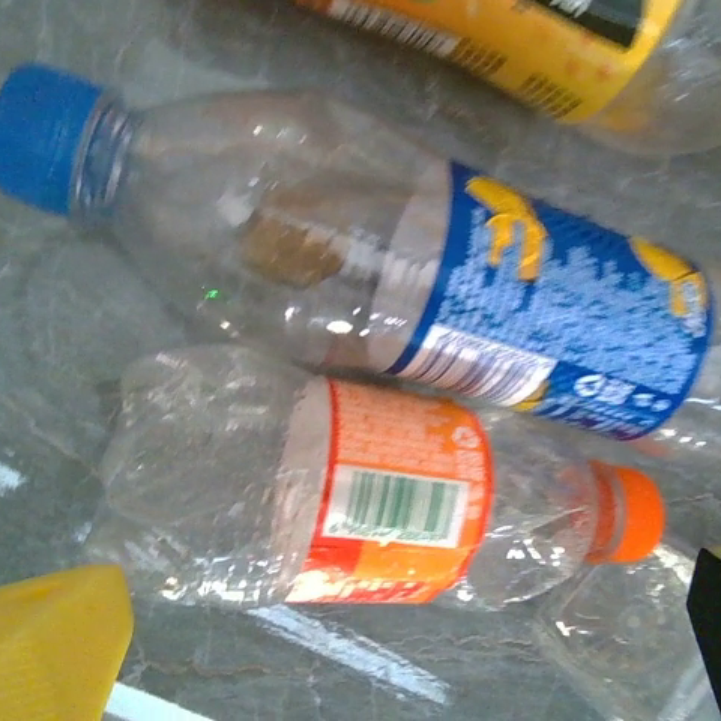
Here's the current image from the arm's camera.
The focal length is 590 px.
> Would the crushed orange-labelled bottle at (392, 503) have to move rightward in the image to sit directly above or below the yellow-labelled bottle at (527, 45)?
Yes.
> If this photo were mirrored side-to-side, on which side of centre would the blue-capped bottle at (558, 331) be: left or right?
Left.
> Suppose the yellow-labelled bottle at (527, 45) was accidentally set down in the crushed orange-labelled bottle at (392, 503)'s spot. To return it, should it go right or left in this view?
Right.
> If the items were listed from top to bottom as they appear in the image, would the yellow-labelled bottle at (527, 45) come before the blue-capped bottle at (558, 331)?
Yes.
